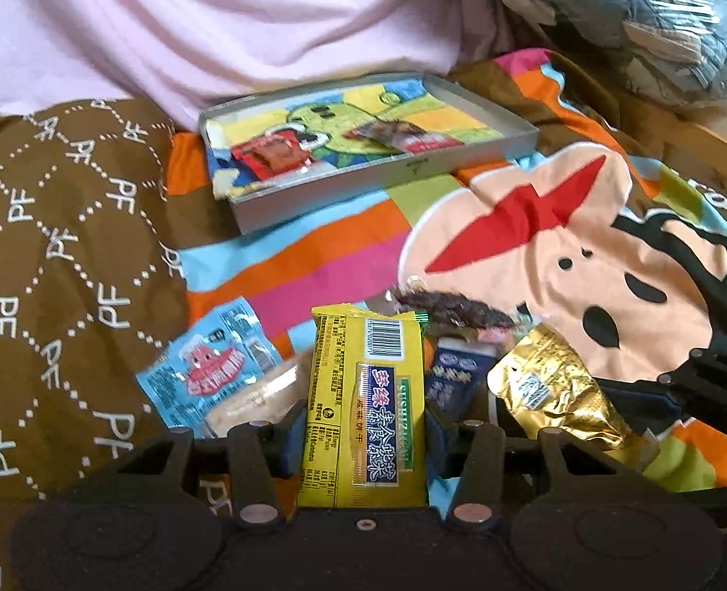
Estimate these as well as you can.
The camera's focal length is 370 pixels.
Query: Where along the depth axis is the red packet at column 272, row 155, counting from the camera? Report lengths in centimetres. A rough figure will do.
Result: 33 centimetres
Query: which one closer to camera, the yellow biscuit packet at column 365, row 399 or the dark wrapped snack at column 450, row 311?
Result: the yellow biscuit packet
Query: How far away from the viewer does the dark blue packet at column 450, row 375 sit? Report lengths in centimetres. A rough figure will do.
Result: 23 centimetres
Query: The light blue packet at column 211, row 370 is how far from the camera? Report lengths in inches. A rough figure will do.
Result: 8 inches
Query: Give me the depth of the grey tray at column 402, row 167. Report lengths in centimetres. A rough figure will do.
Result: 31 centimetres
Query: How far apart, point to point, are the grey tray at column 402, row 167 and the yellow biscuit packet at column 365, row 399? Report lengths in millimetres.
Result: 233 millimetres
